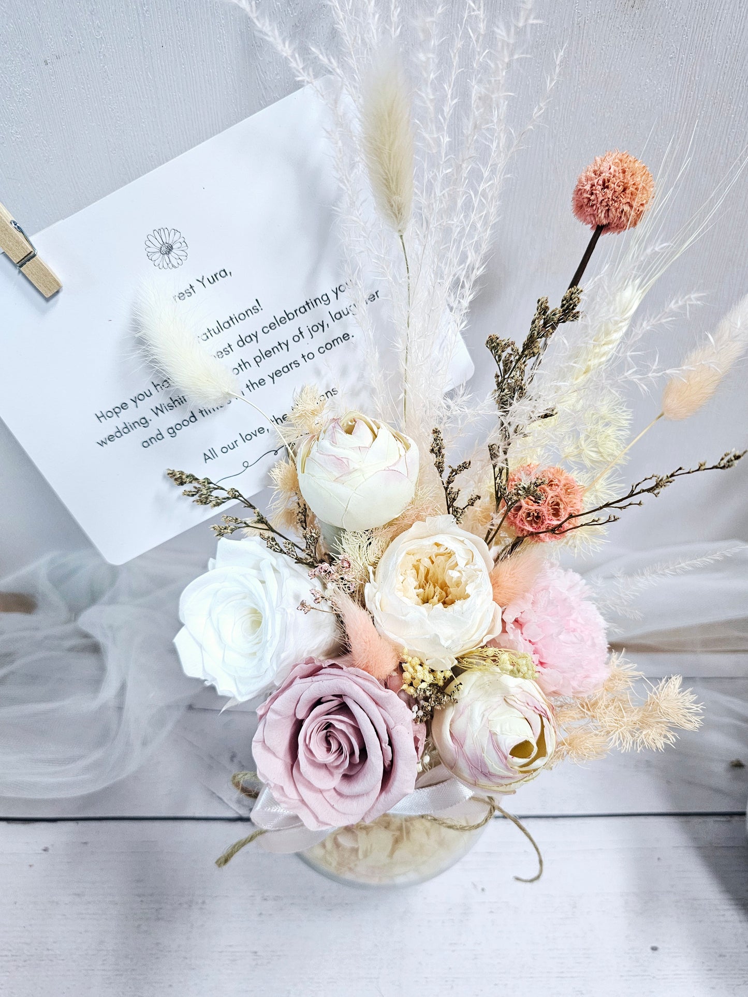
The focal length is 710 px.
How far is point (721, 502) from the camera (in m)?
0.373
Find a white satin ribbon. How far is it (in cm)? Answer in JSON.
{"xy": [303, 837], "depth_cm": 25.9}
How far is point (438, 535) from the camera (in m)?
0.214
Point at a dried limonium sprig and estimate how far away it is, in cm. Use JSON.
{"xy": [522, 379], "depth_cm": 20.7}
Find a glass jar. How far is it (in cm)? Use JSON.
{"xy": [399, 847], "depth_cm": 28.2}
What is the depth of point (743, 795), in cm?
34.4
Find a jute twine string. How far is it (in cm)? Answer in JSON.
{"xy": [425, 817], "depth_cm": 26.7}
